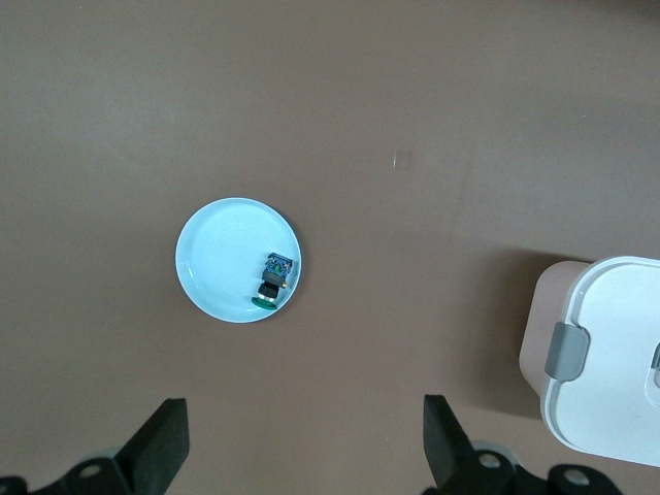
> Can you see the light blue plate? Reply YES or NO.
YES.
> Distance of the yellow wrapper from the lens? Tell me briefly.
The camera can't see the yellow wrapper from here.
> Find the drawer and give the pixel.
This photo doesn't show any drawer.
